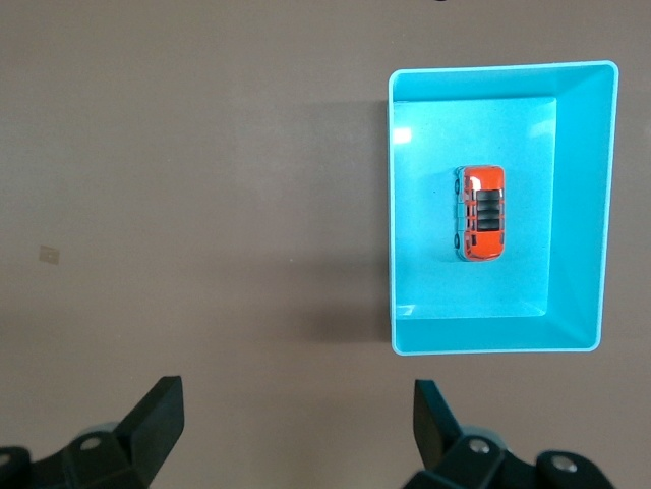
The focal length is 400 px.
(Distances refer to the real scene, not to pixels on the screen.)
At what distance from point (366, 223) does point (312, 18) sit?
0.274m

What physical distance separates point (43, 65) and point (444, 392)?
71.7 cm

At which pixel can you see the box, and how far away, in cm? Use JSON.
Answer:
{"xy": [575, 214], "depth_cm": 47.2}

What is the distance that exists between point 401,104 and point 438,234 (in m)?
0.180

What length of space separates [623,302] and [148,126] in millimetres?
696

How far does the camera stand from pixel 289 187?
536 mm

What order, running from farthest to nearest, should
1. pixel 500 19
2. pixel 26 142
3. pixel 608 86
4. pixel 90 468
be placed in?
pixel 26 142, pixel 500 19, pixel 608 86, pixel 90 468

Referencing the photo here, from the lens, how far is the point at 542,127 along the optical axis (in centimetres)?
51.0

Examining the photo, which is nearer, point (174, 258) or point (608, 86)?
point (608, 86)

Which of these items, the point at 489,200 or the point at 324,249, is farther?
the point at 324,249

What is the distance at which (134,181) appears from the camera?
1.781 feet

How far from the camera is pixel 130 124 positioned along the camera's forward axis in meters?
0.532

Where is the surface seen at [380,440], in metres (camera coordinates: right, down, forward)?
(0.079, 0.289, 0.583)

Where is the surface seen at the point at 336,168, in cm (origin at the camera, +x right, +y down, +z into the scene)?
(1.1, -10.4, 53.1)

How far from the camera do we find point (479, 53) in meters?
0.503

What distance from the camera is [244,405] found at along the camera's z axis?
22.97 inches

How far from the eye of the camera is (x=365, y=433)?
1.911 feet

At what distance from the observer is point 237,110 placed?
20.65 inches
